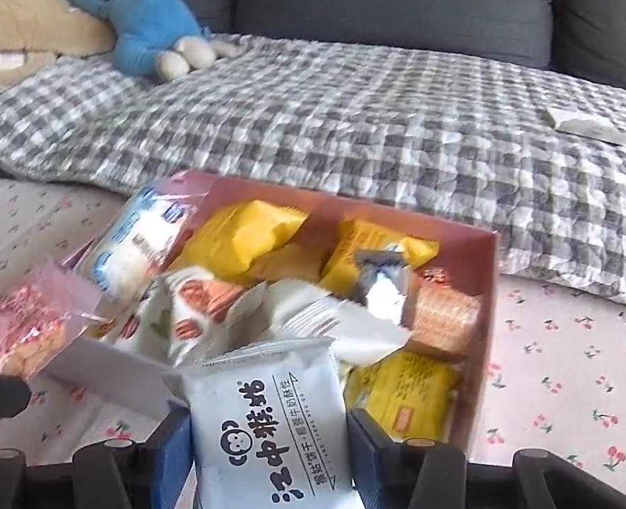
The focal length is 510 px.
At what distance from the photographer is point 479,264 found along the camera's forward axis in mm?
351

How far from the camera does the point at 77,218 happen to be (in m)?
0.44

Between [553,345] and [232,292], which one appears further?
[553,345]

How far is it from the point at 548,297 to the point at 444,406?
16.8 cm

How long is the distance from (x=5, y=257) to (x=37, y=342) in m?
0.26

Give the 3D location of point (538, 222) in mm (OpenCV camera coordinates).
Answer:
(172, -27, 369)

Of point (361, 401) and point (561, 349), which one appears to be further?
point (561, 349)

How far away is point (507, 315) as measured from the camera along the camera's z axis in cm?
34.1

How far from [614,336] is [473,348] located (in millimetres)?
146

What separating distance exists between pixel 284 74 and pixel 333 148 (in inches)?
10.58

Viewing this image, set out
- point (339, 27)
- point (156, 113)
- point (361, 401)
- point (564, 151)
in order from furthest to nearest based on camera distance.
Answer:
point (339, 27)
point (156, 113)
point (564, 151)
point (361, 401)

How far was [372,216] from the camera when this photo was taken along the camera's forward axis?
1.222ft

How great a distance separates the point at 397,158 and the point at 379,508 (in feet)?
1.14

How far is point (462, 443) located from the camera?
0.21 meters

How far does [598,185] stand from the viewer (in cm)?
37.6

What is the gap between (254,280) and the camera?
0.31 meters

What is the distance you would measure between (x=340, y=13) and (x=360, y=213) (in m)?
0.57

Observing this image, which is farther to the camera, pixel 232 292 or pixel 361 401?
pixel 232 292

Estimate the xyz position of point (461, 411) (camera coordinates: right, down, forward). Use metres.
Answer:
(0.072, 0.073, 0.233)

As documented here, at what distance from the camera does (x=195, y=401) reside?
133 mm

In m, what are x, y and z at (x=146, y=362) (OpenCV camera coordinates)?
(-0.077, 0.049, 0.229)

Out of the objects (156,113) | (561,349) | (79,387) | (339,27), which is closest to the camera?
(79,387)

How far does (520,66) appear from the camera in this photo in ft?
2.41
